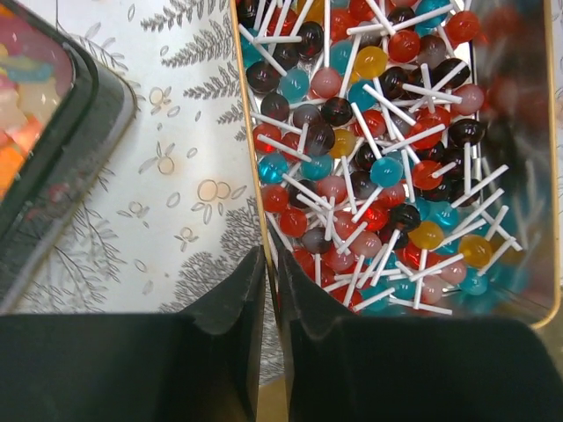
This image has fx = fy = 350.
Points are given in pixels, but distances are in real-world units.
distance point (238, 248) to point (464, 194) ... 4.5in
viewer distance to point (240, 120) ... 6.8in
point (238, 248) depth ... 7.1in
